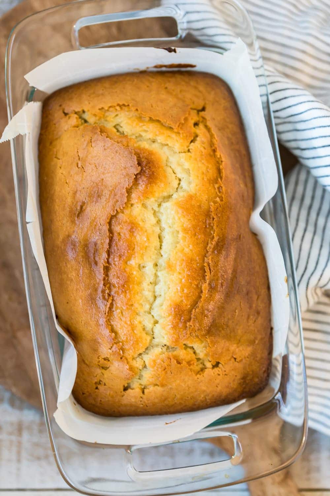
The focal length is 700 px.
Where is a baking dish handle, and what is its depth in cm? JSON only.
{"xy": [186, 470], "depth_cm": 44.2}
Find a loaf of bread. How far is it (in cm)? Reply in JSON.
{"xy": [155, 241], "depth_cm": 41.3}
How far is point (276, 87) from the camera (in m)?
0.467
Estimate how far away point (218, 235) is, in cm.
41.6
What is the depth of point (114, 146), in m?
0.415
